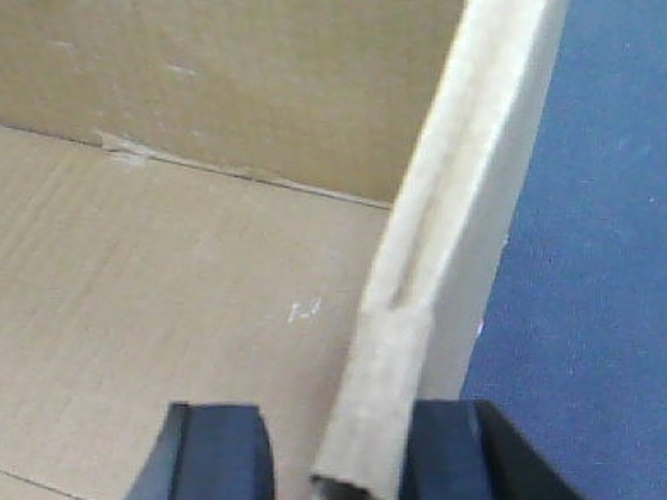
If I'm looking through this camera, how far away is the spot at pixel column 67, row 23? Around 32 centimetres.
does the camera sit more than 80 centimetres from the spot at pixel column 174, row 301 no
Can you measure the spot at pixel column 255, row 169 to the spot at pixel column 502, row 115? Around 25 centimetres, point to point.
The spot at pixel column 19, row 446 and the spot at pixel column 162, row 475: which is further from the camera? the spot at pixel column 19, row 446
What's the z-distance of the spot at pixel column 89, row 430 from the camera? The spot at pixel column 89, row 430 sits about 31 centimetres away.
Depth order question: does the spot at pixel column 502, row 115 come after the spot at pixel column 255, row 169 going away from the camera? no
